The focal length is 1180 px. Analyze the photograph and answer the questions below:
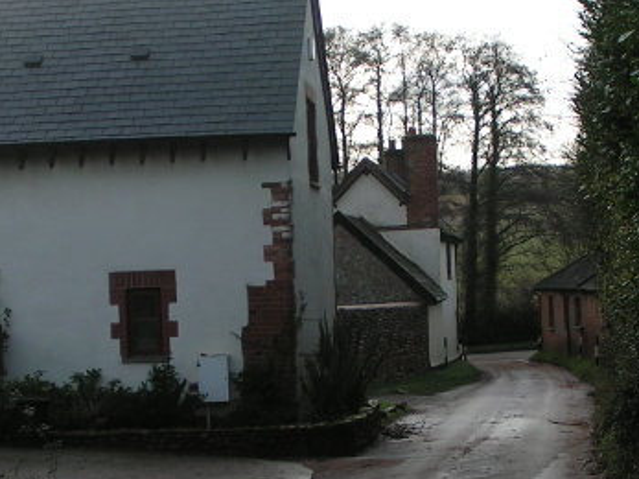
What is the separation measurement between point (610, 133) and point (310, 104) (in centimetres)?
1069

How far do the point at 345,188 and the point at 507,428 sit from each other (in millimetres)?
23206

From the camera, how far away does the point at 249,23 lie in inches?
827

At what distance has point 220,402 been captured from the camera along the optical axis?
18623 millimetres

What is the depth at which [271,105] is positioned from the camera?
19129mm

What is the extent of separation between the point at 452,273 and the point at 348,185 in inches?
291

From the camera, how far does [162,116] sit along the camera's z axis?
19.2 m

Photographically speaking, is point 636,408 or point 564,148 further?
point 564,148

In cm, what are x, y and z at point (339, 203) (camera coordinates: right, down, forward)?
(77, -138, 4525)

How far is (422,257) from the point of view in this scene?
45.0 m

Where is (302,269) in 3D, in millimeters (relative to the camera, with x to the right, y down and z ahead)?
(-285, 521, 20180)

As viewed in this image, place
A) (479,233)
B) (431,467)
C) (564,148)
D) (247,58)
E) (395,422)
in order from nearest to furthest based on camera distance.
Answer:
(431,467) → (247,58) → (395,422) → (564,148) → (479,233)

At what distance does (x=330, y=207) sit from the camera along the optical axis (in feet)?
79.4

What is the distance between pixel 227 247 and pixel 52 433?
403cm

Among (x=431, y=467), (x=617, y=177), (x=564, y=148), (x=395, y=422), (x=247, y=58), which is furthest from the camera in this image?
(x=564, y=148)

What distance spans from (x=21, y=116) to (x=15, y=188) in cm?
121

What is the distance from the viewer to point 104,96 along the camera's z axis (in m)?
19.8

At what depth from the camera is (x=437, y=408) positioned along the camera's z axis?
28.4 meters

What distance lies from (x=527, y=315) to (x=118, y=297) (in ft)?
145

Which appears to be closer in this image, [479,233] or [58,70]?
[58,70]

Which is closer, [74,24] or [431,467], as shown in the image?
[431,467]

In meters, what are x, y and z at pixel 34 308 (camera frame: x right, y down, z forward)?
(-4.70, 1.14, 19.29)

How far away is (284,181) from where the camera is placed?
19.0 metres
